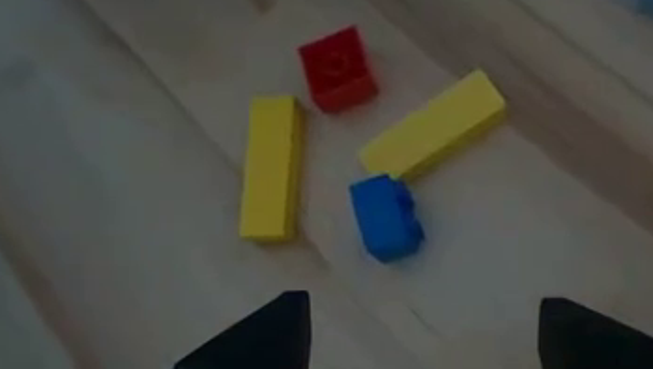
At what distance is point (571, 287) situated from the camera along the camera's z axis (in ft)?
0.850

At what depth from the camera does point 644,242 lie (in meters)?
0.254

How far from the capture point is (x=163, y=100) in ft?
1.197

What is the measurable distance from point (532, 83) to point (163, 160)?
0.672 ft

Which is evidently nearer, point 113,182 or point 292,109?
point 292,109

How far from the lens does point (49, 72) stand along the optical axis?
0.402 meters

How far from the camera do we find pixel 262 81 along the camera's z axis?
345 mm

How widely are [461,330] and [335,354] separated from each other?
6.1 centimetres

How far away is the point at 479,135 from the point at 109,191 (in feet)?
0.694

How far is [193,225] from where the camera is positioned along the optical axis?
1.093 ft

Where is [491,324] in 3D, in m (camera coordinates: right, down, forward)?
(0.075, 0.063, 0.266)

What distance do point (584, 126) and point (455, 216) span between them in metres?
0.074

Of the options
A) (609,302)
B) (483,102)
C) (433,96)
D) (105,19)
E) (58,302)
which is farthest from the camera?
(105,19)

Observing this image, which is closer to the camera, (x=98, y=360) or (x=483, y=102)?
(x=483, y=102)

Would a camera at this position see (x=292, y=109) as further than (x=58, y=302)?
No

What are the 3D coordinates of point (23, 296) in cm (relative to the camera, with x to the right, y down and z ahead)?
(-17.2, 6.5, 35.7)

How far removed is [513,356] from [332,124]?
0.148m

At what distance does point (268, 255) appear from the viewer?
1.027 feet

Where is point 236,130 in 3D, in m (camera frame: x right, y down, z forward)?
(-0.049, -0.030, 0.342)

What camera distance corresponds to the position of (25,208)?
14.79 inches

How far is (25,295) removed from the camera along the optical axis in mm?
357

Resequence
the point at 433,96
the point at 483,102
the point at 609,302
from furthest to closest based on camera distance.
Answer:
the point at 433,96 > the point at 483,102 > the point at 609,302

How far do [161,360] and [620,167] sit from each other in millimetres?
245
